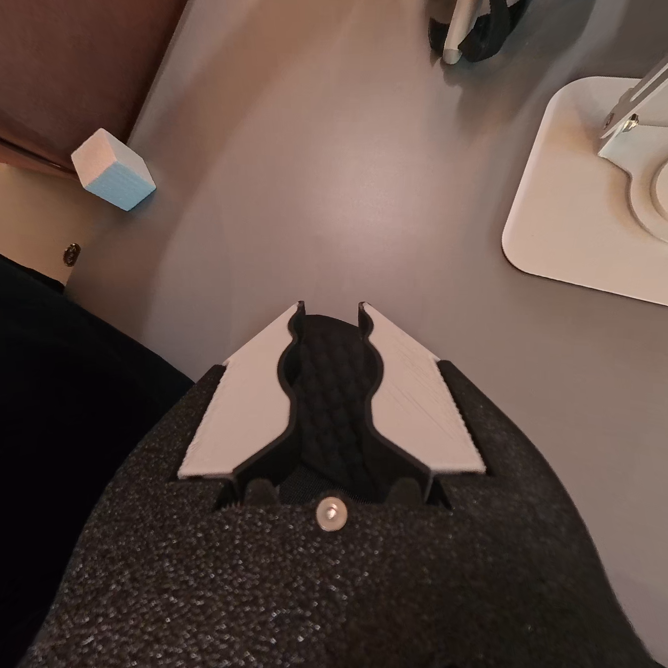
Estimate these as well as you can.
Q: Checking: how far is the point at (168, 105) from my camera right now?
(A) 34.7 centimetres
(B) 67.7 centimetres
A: A
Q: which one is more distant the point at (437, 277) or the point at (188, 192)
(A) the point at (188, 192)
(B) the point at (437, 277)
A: A
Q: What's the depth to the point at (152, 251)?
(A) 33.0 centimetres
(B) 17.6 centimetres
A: A
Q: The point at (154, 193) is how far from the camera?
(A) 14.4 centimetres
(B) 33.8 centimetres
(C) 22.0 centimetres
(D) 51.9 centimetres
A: B
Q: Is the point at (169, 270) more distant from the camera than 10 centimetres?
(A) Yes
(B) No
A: A
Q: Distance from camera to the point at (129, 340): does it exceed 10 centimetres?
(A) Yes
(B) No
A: A
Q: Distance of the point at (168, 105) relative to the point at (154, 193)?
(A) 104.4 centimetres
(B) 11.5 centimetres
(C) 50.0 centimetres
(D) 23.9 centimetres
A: B
